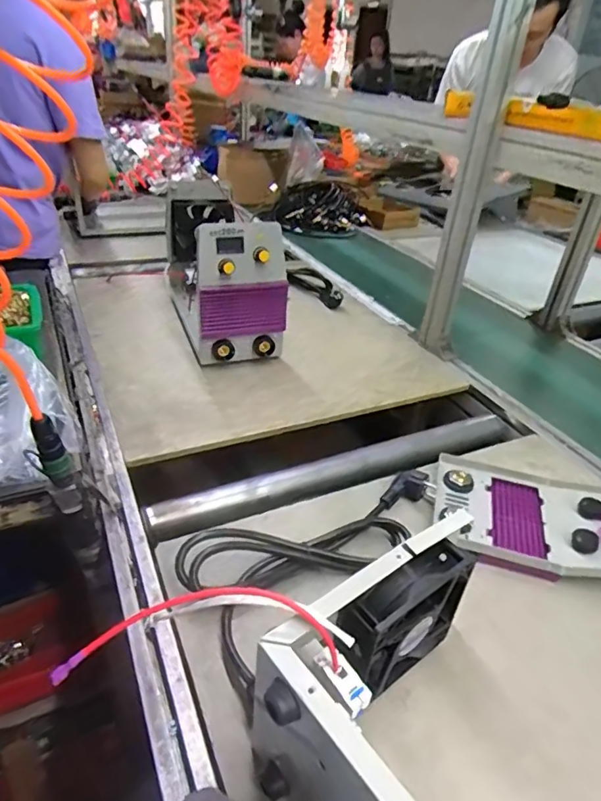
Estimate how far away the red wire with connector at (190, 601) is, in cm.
34.0
